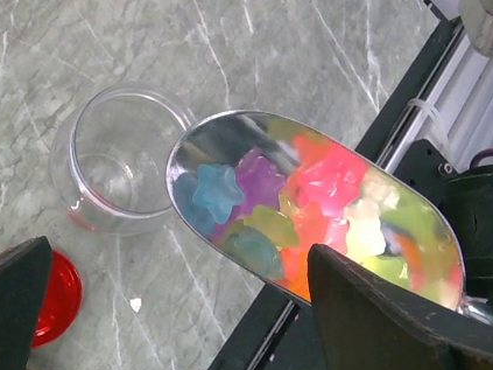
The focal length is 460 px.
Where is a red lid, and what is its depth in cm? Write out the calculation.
Pixel: (63, 300)
Endpoints: (53, 339), (70, 262)
Span in the image = √((70 − 53)² + (339 − 262)²) = 79 px
Physical span ≈ 4.9 cm
Distance from the camera = focal length × physical span ÷ span in the image = 460 × 4.9 ÷ 79 = 28.5 cm
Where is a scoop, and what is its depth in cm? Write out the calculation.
Pixel: (265, 187)
Endpoints: (283, 290), (360, 157)
Span in the image = √((360 − 283)² + (290 − 157)²) = 154 px
Physical span ≈ 5.7 cm
Distance from the camera = focal length × physical span ÷ span in the image = 460 × 5.7 ÷ 154 = 17.0 cm
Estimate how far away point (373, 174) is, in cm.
17.0
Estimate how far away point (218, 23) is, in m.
0.379
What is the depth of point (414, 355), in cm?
7.7
